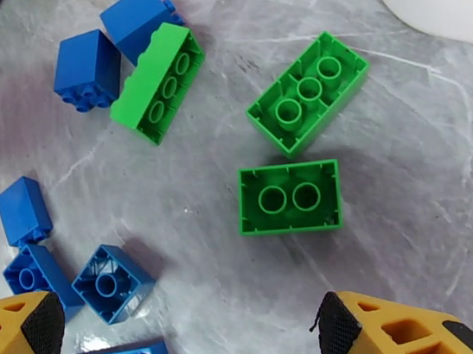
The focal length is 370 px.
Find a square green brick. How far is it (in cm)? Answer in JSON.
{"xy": [290, 198], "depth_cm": 16.6}
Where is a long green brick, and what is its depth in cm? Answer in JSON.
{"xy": [155, 90], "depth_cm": 19.2}
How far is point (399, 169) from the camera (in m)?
0.166
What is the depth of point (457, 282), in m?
0.134
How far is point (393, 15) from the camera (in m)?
0.191
